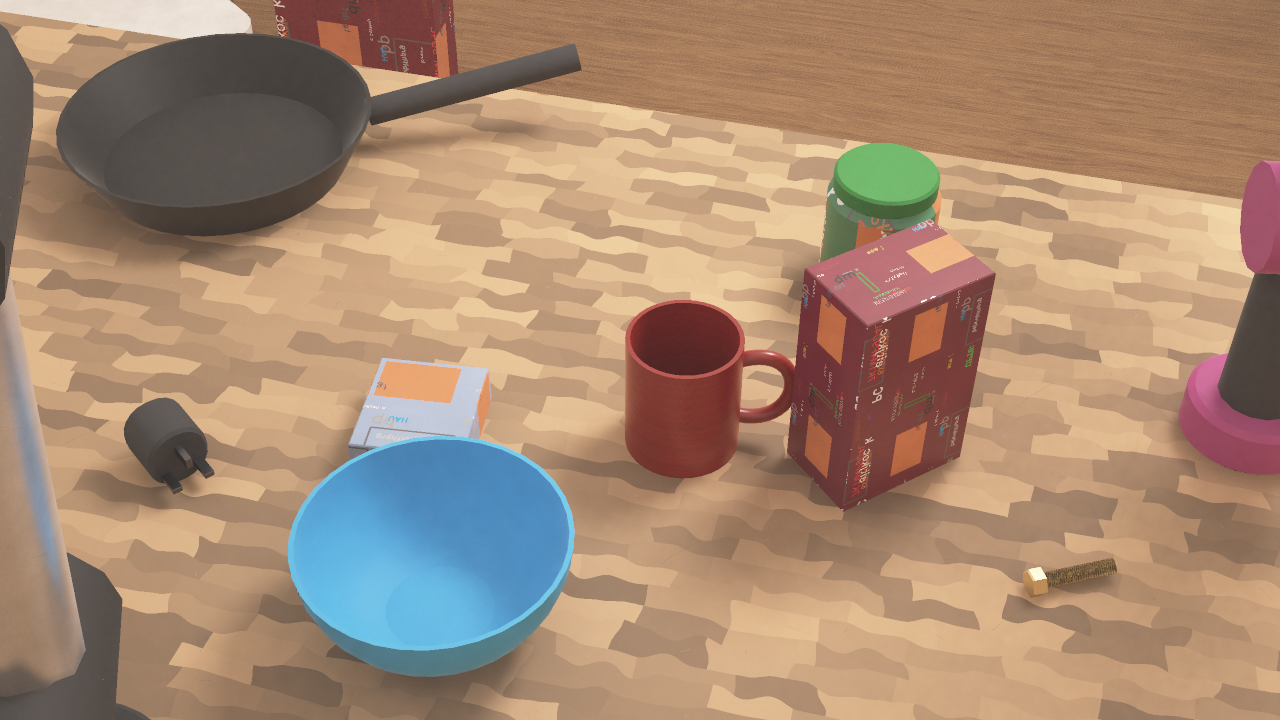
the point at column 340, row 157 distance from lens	1.2 m
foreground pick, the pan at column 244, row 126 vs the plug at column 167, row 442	the plug
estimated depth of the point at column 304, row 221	1.3 m
